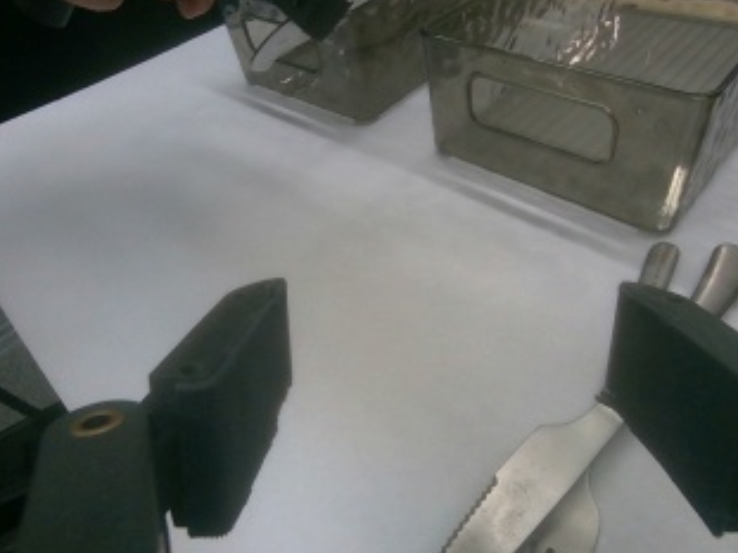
Input: Check whether the point at (364, 435) lies at a greater depth than the steel knife at (535, 480). Return a boolean.
Output: true
Input: How far from the camera would you say the fork at (582, 518) is? Tell me briefly.
Output: Close to 16.8cm.
Input: Depth of the point at (371, 452) from the viewer? Tell me briefly.
Output: The point at (371, 452) sits about 20.0cm away.
